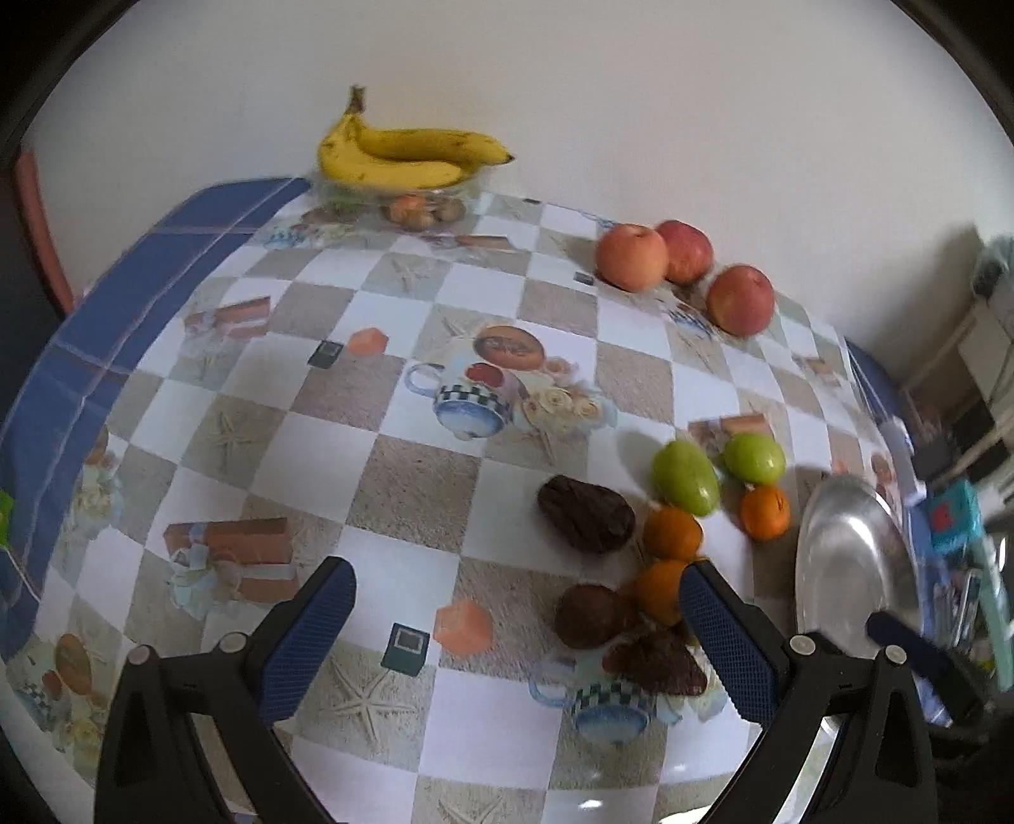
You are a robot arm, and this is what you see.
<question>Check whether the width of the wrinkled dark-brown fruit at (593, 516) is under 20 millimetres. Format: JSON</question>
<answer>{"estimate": false}</answer>
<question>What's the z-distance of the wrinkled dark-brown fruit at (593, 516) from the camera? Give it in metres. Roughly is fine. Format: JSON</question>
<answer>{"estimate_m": 0.20}</answer>
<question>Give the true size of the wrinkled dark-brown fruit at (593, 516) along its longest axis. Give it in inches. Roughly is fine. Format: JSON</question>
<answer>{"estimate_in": 2}</answer>
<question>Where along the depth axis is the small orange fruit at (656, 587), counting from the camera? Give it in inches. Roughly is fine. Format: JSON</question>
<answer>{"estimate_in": 7}</answer>
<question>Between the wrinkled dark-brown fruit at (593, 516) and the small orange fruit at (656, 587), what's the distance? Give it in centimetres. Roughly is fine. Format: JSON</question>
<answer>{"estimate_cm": 5}</answer>
